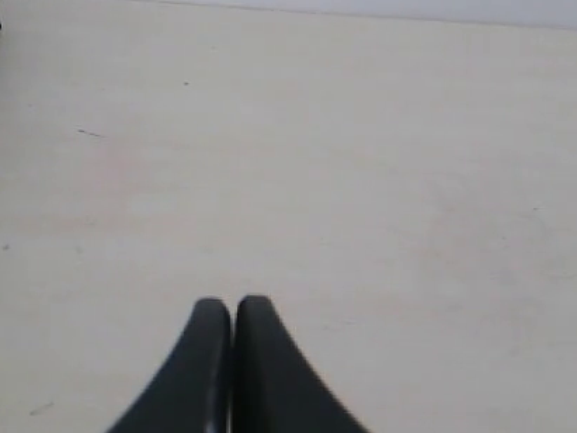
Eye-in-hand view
Does the camera see pixel (284, 103) at a greater distance than pixel (315, 4)? (Y/N)
=> N
Pixel (208, 287) — depth? Tell me briefly.
=> Roughly 37.3 cm.
Need to know how much deeper pixel (407, 153) is than pixel (35, 221). Tell me briefly.
=> by 9.2 cm
Of pixel (473, 349) and pixel (177, 40), which one is farther from the camera? Answer in a sentence.
=> Pixel (177, 40) is further away.
Any idea how far pixel (208, 287) is from pixel (35, 221)? Tell me briefly.
=> About 11.4 cm, straight-line.
